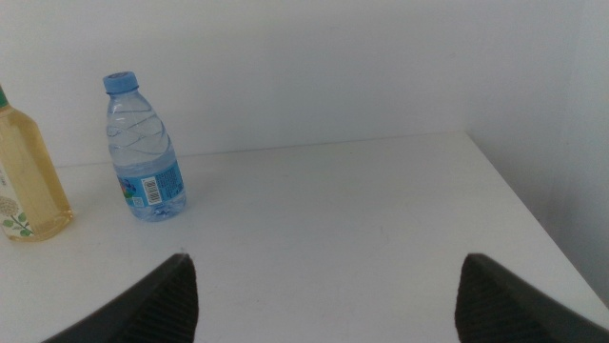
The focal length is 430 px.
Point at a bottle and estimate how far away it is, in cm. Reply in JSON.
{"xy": [140, 147], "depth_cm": 45.9}
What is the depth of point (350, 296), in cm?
36.5
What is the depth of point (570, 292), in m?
0.341
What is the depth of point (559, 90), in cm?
60.9
